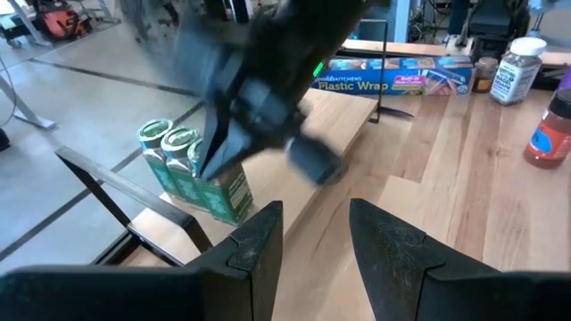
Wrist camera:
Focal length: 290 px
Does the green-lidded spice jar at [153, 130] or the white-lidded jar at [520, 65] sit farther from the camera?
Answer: The white-lidded jar
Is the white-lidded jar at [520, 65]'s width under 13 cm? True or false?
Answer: True
